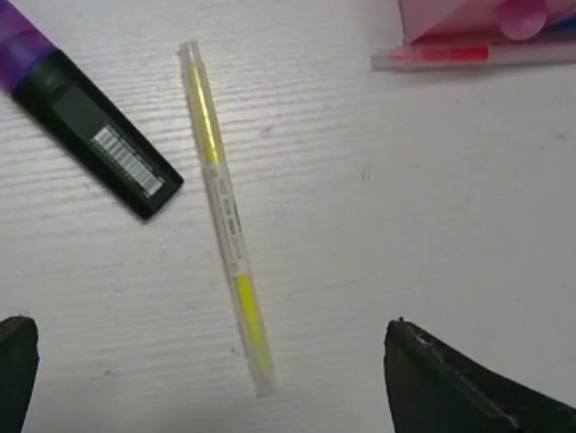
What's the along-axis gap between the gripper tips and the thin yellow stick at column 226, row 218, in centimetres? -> roughly 10.3 centimetres
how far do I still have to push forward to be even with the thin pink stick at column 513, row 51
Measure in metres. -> roughly 0.179 metres
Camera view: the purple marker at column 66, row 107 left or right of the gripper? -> left
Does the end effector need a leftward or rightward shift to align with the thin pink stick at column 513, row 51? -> right
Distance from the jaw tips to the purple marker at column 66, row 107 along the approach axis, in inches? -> roughly 4.8 inches
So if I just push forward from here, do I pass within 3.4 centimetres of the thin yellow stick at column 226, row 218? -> no
